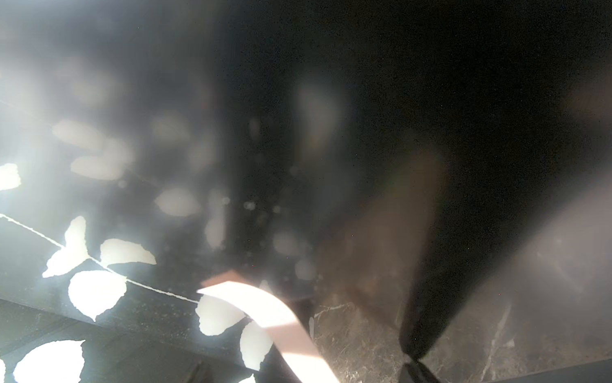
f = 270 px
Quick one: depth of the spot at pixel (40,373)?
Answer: about 357 mm
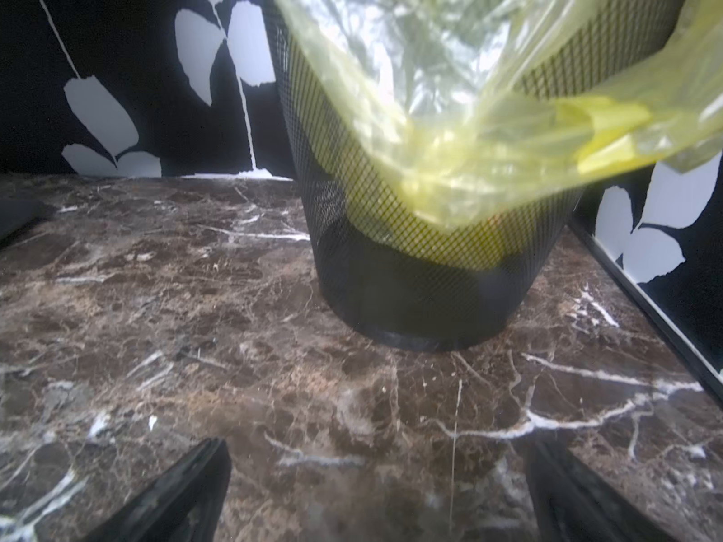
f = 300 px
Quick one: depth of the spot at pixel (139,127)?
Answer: about 447 mm
